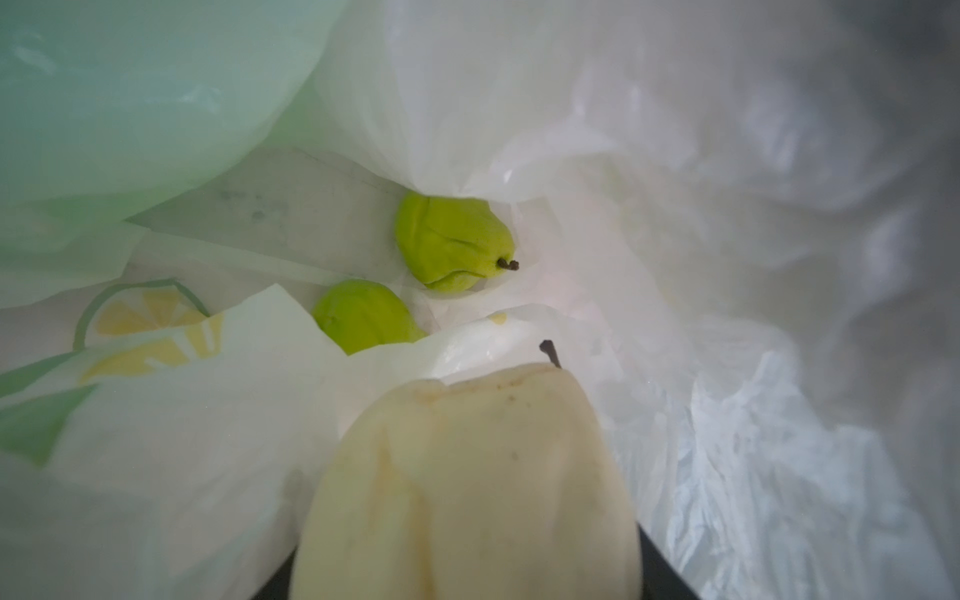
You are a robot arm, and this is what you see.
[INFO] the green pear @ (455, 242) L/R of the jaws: left
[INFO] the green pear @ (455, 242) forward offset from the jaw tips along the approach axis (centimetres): 14
